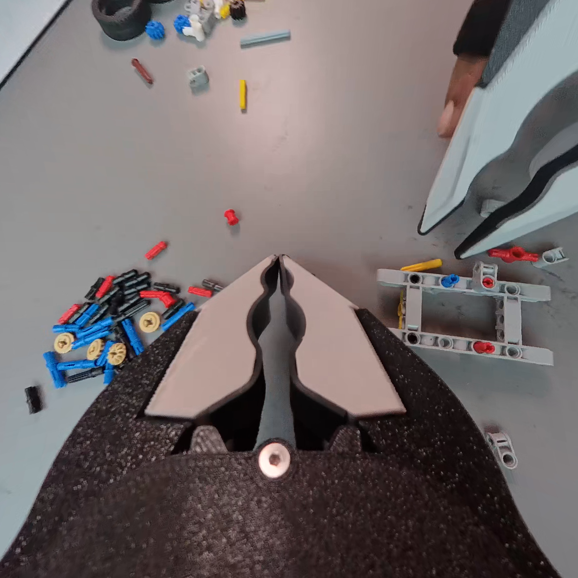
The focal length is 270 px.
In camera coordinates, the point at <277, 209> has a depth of 18.0 centimeters.
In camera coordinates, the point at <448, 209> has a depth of 13.5 centimeters.
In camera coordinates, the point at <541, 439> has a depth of 14.2 centimeters.
